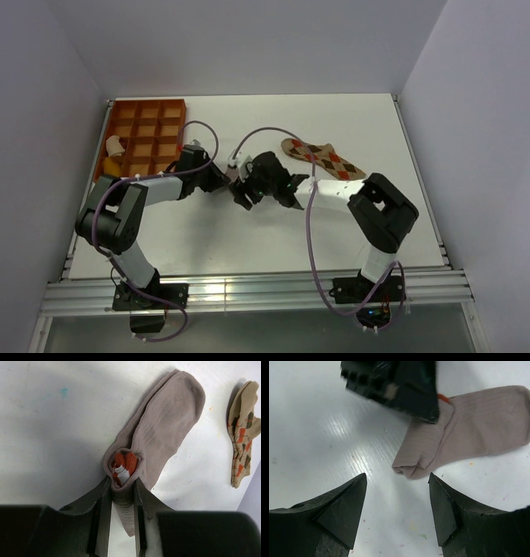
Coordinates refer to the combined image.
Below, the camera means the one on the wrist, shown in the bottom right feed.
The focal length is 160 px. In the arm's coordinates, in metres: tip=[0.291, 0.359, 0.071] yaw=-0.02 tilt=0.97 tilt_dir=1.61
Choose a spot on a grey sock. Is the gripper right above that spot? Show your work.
Grey sock: at (481, 422)
Spot straight below the gripper: (403, 476)
Offset right in the picture ≈ 0.100 m
Offset up in the picture ≈ 0.068 m
Picture right, in the arm's axes = (cos(yaw), sin(yaw)) = (cos(-0.02), sin(-0.02)) = (1.000, -0.020)
Picture up, in the arm's axes = (-sin(yaw), cos(yaw)) = (0.020, 1.000)
Move = offset right * picture right + offset up * picture up = 0.100 * (1.000, -0.020) + 0.068 * (0.020, 1.000) = (0.101, 0.066) m
Goal = tip + move = (0.291, 0.359) + (0.101, 0.066) = (0.392, 0.425) m
Length of the move = sqrt(0.101^2 + 0.066^2) = 0.121 m
Lined up (within 0.02 m)? 0.121 >= 0.02, so no
